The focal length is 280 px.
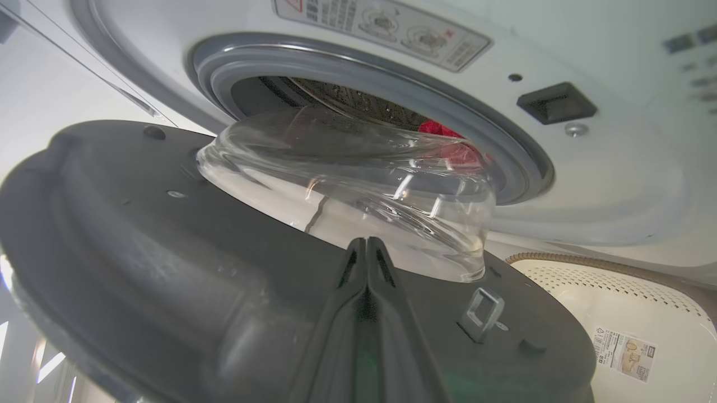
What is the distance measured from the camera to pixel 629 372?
40.3 cm

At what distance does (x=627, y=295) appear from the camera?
1.327 ft

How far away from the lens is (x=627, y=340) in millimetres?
414

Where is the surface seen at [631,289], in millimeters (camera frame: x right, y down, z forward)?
(414, 98, 397)

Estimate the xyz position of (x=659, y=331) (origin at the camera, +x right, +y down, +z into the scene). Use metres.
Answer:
(0.455, 0.162, 0.389)

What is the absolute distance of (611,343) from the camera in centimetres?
41.7

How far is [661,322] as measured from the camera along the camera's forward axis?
0.389 meters

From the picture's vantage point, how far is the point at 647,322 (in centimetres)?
40.3

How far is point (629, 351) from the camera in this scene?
410mm

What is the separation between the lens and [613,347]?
41.7 cm

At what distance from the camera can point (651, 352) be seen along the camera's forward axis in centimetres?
39.0

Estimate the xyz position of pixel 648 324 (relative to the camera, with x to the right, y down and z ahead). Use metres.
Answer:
(0.450, 0.156, 0.401)
